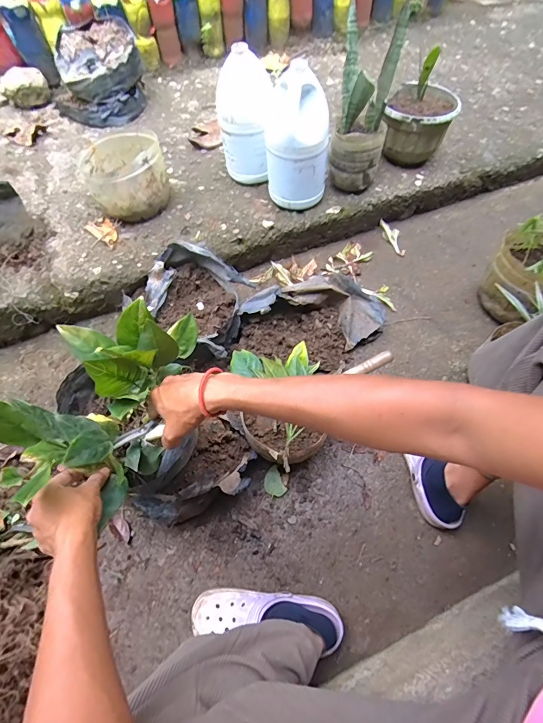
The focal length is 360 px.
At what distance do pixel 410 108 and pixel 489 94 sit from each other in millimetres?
637

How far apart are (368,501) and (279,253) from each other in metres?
0.684

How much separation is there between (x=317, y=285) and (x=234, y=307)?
203mm

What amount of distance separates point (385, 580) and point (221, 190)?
104.3cm

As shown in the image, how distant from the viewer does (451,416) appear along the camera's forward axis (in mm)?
292

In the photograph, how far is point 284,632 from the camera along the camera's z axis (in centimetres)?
50.9

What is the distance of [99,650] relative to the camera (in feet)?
0.908

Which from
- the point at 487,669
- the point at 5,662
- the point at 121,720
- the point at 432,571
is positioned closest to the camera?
the point at 121,720

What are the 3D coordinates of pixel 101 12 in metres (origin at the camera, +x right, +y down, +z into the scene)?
(-0.529, -1.089, 1.154)

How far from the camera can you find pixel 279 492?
2.461 feet

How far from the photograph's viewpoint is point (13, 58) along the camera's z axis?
1208 millimetres

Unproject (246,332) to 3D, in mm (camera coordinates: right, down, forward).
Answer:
(-59, -68, 871)

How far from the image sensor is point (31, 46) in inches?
46.53

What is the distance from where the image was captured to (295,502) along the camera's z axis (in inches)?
29.13

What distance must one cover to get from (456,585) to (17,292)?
3.617 feet

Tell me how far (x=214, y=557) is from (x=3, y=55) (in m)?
1.617

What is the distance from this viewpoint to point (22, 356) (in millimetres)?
931

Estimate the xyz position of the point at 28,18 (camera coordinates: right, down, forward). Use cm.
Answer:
(-73.4, -104.0, 112.7)

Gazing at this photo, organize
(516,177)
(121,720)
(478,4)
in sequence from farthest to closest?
(478,4), (516,177), (121,720)

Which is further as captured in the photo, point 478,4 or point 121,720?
point 478,4

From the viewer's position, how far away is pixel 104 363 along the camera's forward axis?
407mm

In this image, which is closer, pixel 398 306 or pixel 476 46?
pixel 398 306
